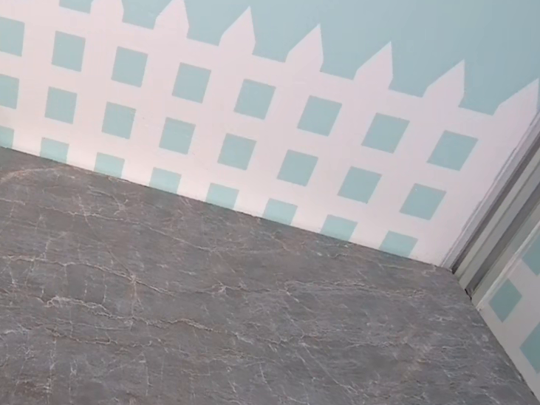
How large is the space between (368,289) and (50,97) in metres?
0.333

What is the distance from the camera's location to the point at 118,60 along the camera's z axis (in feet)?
1.511

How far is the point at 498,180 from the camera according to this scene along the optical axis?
0.551 m

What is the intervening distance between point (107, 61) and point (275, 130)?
17.1 centimetres

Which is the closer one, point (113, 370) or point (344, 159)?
point (113, 370)

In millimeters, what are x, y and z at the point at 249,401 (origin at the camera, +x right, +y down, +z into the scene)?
(-13, 107, 294)

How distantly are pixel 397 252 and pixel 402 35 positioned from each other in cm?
20.0

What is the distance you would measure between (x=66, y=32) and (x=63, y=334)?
0.956 ft

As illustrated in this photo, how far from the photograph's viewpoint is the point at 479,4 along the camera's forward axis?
0.487 meters

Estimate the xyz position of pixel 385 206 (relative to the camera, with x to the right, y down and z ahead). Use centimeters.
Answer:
(10.2, 0.5, 55.7)

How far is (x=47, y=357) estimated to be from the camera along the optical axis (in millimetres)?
251

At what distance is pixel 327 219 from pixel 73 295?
31.1 cm

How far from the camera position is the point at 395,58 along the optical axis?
0.496 m

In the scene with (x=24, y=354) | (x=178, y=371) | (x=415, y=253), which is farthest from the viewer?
(x=415, y=253)

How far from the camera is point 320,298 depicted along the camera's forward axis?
41.4 cm

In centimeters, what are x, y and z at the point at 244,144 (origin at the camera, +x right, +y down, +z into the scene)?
(-2.9, -5.3, 51.2)

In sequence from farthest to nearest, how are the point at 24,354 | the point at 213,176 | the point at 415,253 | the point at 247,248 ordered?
the point at 415,253, the point at 213,176, the point at 247,248, the point at 24,354

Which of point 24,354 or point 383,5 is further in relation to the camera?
point 383,5

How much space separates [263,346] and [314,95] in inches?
9.62

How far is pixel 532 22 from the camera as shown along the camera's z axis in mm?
499

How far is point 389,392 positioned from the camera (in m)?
0.352

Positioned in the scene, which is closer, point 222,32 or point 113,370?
point 113,370

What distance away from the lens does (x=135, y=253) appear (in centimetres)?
36.9
